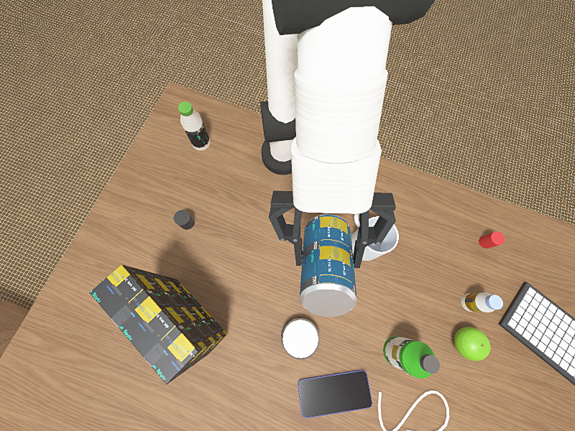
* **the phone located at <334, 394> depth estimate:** 647 millimetres.
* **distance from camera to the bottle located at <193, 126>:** 710 millimetres.
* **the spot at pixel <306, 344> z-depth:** 649 millimetres.
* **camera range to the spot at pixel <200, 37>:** 1786 millimetres.
